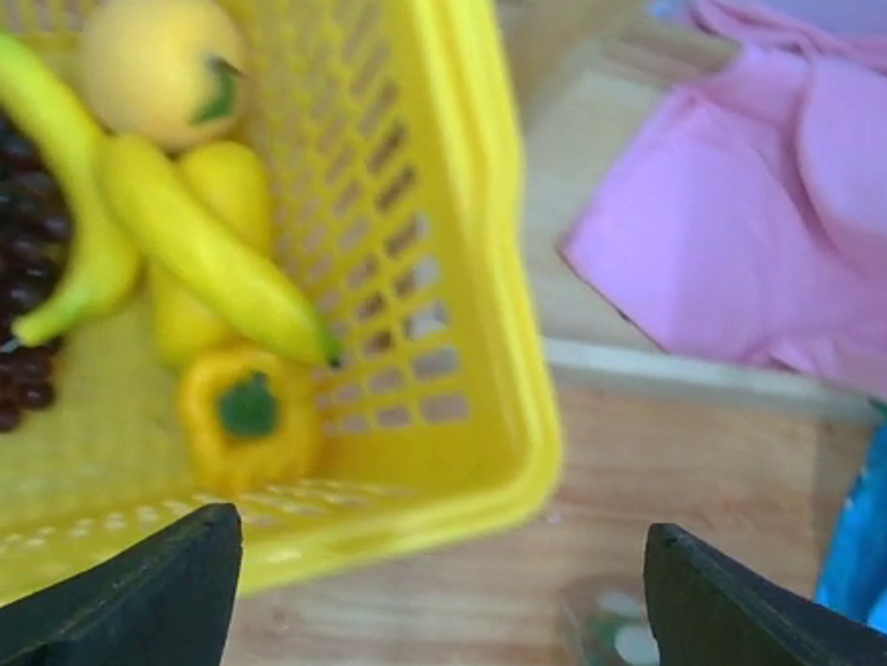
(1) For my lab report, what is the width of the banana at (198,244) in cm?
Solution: 3.3 cm
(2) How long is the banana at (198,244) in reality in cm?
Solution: 13.6 cm
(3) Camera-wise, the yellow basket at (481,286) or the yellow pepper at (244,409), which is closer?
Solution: the yellow basket
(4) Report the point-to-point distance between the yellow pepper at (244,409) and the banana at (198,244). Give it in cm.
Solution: 7.6 cm
